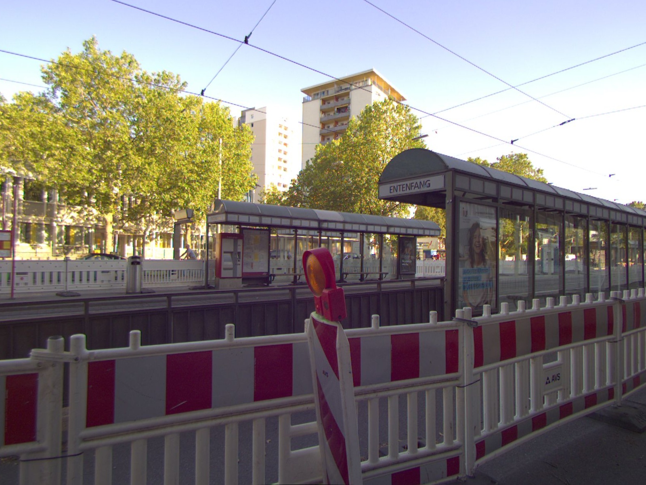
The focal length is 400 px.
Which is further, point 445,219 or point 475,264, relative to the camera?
point 475,264

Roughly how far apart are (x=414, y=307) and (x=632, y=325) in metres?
2.56

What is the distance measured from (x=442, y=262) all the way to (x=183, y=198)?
34191 millimetres

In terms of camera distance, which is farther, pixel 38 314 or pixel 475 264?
pixel 38 314

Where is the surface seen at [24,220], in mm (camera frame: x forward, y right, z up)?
(34457, -26673, 1872)

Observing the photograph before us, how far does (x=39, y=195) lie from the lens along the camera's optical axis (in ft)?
115

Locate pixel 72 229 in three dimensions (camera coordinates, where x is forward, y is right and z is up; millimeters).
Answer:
(38366, -24775, 1266)

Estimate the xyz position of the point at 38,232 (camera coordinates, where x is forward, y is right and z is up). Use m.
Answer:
(35.54, -26.11, 0.90)

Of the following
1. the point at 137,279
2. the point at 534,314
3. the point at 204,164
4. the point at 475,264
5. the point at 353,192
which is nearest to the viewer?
the point at 475,264

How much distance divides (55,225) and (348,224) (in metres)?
33.4

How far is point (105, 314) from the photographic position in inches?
343

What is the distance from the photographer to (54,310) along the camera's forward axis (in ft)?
30.2

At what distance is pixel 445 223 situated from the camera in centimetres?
646

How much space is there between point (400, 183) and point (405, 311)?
2.46 meters

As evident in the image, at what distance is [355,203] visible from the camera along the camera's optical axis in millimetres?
44710

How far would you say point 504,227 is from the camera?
62270mm

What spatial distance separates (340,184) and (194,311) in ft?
141

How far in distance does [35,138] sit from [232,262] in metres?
21.1

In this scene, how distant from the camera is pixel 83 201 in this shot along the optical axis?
32.4m

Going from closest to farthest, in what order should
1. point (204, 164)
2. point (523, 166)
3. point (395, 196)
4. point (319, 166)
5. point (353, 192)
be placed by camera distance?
point (395, 196) → point (204, 164) → point (353, 192) → point (319, 166) → point (523, 166)

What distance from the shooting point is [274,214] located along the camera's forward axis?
14.4 m

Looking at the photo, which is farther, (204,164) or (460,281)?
(204,164)

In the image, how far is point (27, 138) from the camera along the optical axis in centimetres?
2546
